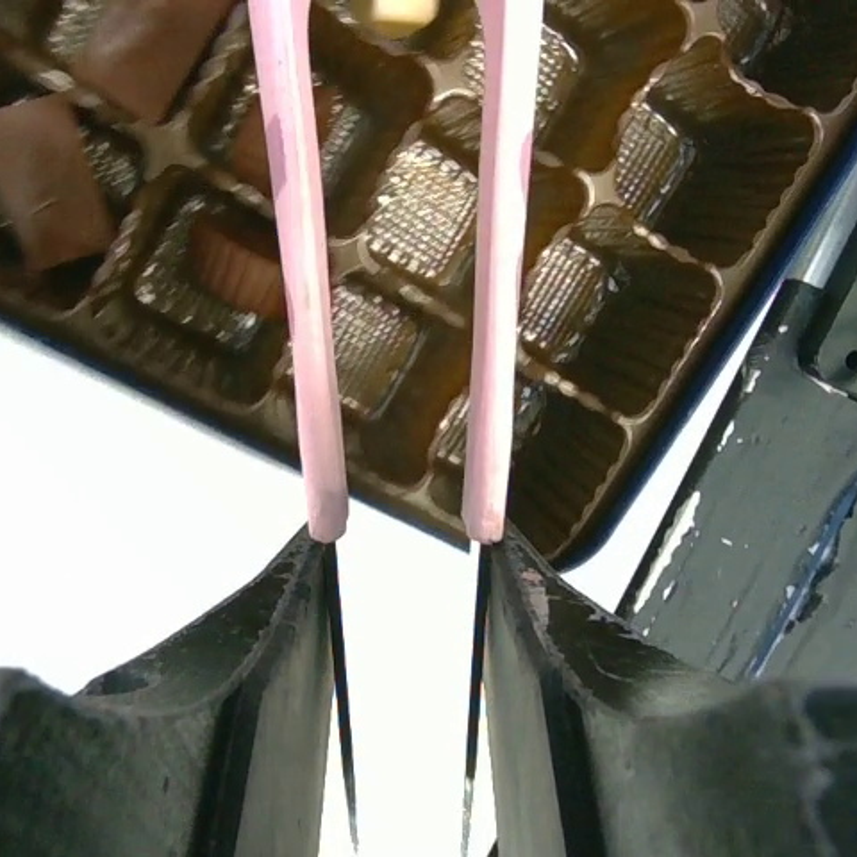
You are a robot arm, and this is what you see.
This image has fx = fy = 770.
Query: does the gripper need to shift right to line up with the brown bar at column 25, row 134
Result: no
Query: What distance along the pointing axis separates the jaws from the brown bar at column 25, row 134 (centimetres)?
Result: about 8 centimetres
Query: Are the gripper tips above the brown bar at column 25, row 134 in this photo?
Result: no
